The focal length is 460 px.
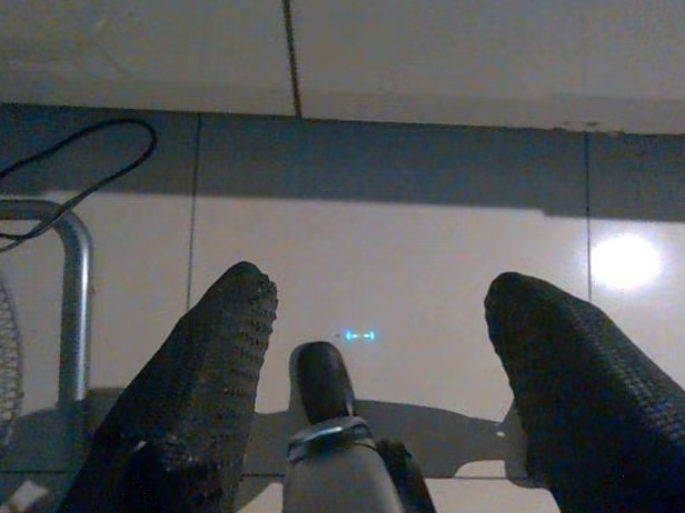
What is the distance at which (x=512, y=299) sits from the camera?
3.64 inches

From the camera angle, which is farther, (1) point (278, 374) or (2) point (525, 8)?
(1) point (278, 374)

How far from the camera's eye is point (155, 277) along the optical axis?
24.30 inches

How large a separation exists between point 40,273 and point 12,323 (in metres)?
0.074

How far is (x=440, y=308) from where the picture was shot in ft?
2.080

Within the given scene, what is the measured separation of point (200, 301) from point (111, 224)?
23.93 inches

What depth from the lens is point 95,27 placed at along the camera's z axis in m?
0.397

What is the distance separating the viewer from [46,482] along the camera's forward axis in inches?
23.01

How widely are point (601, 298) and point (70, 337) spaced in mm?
742

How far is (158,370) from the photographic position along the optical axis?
0.216 feet

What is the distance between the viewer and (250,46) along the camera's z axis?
0.429 meters

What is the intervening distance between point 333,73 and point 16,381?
0.567 m

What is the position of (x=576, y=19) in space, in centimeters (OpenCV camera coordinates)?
(19.7, -20.0, 37.3)

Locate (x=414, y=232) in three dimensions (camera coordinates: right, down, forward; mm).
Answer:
(102, -34, 641)

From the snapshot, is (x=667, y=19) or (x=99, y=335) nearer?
(x=667, y=19)

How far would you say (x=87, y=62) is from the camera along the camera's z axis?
45.5 cm

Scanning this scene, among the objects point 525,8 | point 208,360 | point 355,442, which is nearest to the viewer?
point 208,360

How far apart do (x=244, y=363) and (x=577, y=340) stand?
2.22 inches

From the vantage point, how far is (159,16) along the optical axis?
1.255 feet

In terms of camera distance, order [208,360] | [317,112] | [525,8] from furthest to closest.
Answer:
[317,112], [525,8], [208,360]

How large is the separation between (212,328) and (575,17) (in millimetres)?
425

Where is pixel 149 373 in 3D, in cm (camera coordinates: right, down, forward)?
(-2.8, 1.7, 6.6)

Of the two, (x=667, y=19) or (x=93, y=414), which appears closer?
(x=667, y=19)
